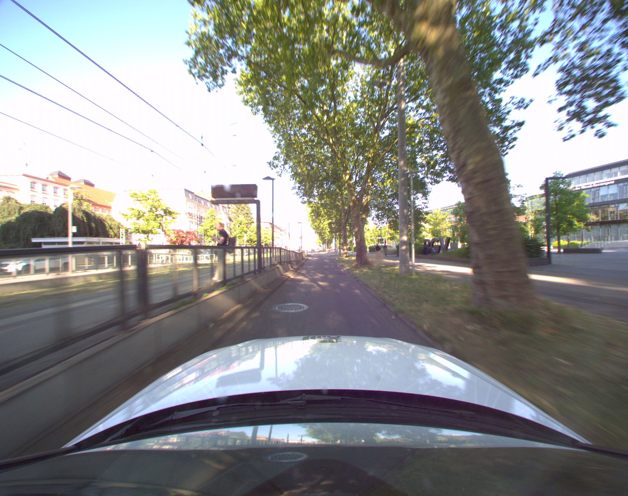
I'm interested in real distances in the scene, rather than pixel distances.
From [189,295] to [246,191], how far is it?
5444 mm

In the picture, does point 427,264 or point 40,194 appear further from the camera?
point 40,194

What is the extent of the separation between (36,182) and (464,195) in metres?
101

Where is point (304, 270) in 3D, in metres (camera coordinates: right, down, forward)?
(-0.97, 1.68, 16.89)

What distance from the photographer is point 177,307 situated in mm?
3559

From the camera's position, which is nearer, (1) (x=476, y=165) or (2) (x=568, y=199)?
(1) (x=476, y=165)

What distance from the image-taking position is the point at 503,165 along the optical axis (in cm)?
392

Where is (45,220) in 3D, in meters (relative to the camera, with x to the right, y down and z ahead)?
(-38.09, -3.56, 32.75)

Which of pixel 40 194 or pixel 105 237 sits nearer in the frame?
pixel 105 237

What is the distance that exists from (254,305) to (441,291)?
503 centimetres

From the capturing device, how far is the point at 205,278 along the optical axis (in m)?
4.53

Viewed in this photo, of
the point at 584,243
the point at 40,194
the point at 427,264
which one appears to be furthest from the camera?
the point at 40,194

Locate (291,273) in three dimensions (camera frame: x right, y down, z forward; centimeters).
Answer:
(-159, 152, 1368)

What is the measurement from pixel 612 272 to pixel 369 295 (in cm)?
953

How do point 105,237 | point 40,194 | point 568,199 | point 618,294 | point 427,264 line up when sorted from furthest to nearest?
point 40,194 > point 105,237 > point 568,199 > point 427,264 > point 618,294

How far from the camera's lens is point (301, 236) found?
96.4 feet

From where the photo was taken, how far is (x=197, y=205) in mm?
70338

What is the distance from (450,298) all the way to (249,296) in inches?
209

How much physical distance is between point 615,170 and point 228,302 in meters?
80.3

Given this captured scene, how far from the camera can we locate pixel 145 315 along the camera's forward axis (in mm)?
3014

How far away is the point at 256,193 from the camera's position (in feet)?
28.3

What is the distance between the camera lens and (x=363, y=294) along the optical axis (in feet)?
26.2

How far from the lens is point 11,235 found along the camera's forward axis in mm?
31361
